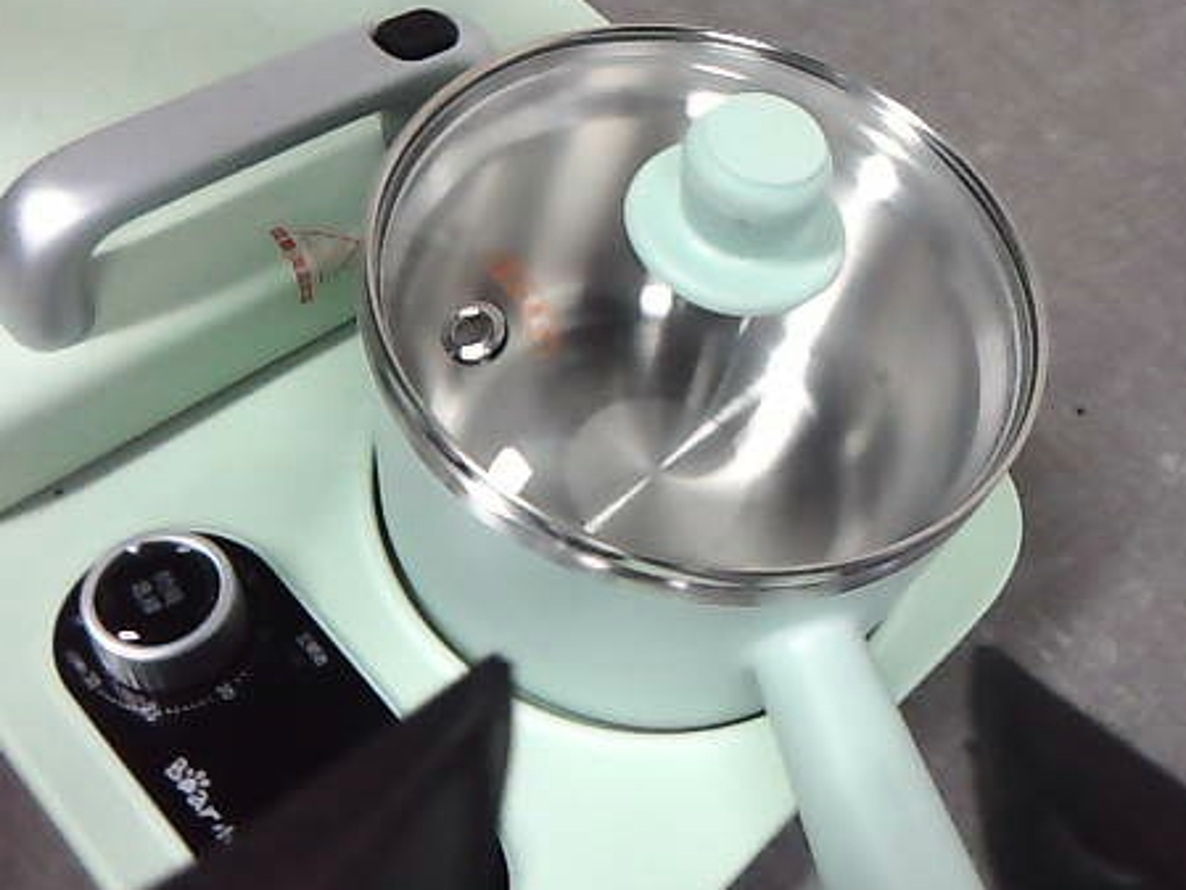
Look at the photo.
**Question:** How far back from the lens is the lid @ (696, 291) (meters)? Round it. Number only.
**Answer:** 0.25

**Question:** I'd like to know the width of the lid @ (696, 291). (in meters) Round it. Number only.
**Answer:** 0.16

